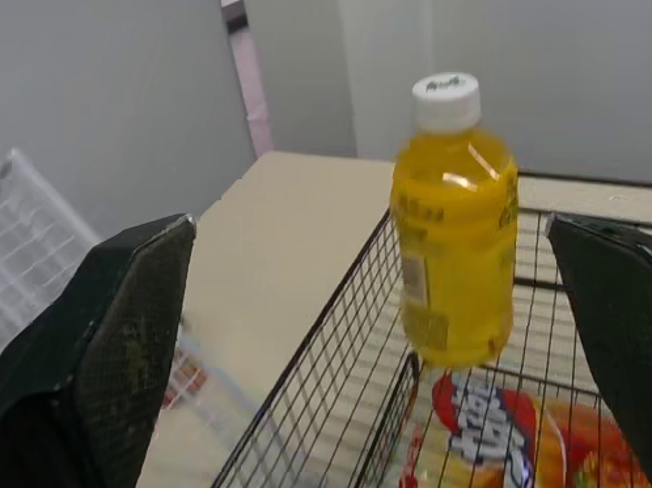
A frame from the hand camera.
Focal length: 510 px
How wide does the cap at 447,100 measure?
2.8 cm
